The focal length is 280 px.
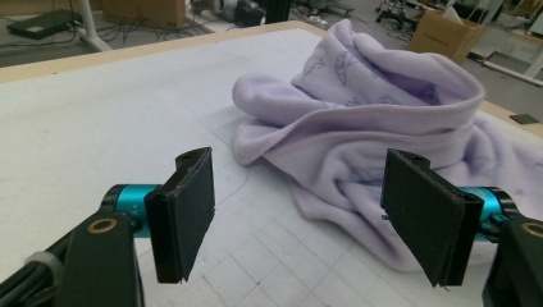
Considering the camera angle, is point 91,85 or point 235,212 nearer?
point 235,212

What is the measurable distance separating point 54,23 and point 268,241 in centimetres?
220.1

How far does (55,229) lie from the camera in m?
0.16

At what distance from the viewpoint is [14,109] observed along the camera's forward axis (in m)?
0.23

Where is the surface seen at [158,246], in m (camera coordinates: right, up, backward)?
(-0.028, -0.023, -0.069)

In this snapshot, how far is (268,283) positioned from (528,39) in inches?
167.48

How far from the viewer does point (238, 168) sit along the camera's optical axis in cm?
22.0

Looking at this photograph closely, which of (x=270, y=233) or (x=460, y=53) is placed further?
(x=460, y=53)

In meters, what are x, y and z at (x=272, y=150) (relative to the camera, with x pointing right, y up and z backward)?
(0.000, 0.002, -0.203)

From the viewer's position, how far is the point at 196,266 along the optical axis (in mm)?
157

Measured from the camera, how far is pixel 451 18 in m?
2.33

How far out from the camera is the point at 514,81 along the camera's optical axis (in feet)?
8.16

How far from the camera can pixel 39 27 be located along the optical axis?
164.5 cm

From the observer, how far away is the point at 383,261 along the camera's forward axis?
0.18 metres

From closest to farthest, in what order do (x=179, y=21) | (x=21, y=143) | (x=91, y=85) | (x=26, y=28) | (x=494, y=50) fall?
1. (x=21, y=143)
2. (x=91, y=85)
3. (x=26, y=28)
4. (x=179, y=21)
5. (x=494, y=50)

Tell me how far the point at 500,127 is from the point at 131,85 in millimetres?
442

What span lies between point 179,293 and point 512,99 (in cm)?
284.5

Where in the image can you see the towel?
[384,109]
